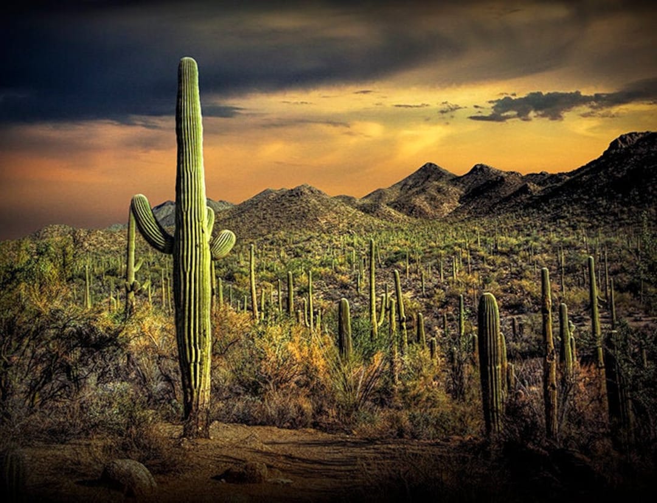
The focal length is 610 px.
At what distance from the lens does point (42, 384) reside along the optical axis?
30.0ft

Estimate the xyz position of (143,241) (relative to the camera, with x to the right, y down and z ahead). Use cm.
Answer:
(-1996, -111, 6525)

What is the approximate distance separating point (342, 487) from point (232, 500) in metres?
1.48

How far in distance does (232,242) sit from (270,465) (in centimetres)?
398

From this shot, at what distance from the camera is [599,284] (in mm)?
31281

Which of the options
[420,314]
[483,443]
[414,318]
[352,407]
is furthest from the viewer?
[414,318]

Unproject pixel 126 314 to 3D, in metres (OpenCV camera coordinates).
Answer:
(-4.59, 1.43, 13.80)

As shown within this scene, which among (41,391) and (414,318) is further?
(414,318)

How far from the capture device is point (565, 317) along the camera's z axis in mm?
15148

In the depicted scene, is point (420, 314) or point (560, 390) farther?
point (420, 314)

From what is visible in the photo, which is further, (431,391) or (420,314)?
(420,314)

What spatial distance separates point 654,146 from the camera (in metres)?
56.6

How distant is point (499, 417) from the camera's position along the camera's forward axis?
9.79m

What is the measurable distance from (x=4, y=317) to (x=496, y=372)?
7800 millimetres

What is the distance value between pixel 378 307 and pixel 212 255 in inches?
732

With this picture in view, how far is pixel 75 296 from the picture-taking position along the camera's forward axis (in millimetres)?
26125

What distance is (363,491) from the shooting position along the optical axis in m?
6.92

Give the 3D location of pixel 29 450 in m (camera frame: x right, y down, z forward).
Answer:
(-3.94, 2.62, 7.98)

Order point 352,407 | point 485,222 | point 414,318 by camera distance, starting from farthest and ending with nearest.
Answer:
point 485,222
point 414,318
point 352,407

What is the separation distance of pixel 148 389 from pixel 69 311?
215 centimetres

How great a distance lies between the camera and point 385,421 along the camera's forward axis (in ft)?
39.0

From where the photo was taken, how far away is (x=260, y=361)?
13.7 metres

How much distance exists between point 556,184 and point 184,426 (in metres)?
68.9
